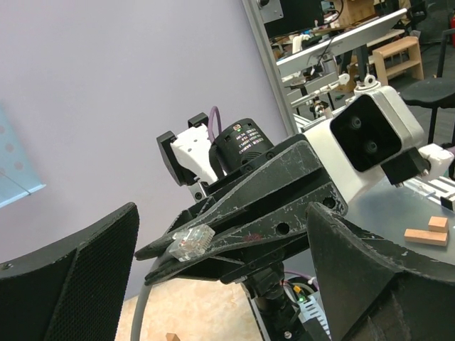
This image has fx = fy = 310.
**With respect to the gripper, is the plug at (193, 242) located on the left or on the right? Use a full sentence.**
To reach the plug at (193, 242), the hand has to go left.

